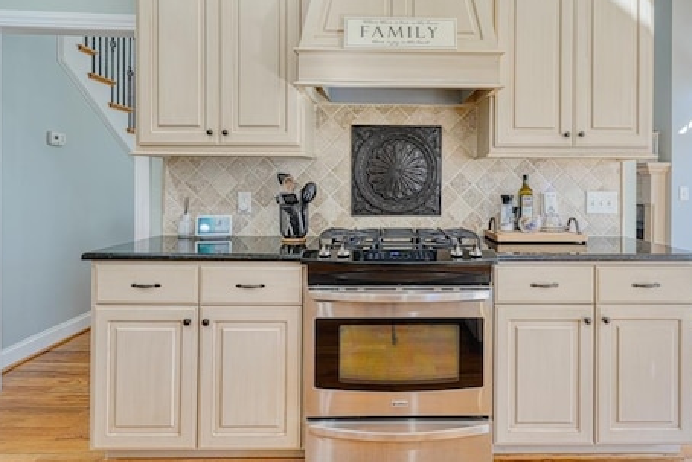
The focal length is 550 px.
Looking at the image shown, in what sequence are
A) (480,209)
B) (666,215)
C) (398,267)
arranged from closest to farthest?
(398,267), (480,209), (666,215)

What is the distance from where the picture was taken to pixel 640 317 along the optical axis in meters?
2.28

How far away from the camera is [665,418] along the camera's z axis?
2309 millimetres

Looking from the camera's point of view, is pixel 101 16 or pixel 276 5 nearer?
pixel 276 5

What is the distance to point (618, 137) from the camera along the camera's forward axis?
8.29ft

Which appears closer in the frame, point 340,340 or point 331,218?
point 340,340

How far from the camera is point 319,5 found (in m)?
2.39

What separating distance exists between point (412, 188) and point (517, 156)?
0.62 m

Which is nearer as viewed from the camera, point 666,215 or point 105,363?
point 105,363

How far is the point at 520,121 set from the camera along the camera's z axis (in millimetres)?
2551

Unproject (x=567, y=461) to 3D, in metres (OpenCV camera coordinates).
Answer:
(0.98, 1.02, 2.42)

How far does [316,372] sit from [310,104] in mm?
1319

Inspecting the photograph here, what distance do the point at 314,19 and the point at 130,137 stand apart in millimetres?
3119

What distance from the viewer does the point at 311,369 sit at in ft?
7.72

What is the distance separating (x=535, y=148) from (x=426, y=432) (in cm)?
138

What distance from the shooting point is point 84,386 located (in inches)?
139

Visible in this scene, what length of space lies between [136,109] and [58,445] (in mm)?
1609

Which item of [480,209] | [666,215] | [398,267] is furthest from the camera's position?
[666,215]

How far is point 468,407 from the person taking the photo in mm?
2306

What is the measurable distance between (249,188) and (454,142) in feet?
3.77

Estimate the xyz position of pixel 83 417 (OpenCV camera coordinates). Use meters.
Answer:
(-1.36, 0.96, 3.08)

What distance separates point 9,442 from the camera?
9.18ft

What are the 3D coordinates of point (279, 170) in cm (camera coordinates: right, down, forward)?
(-35, -34, 302)
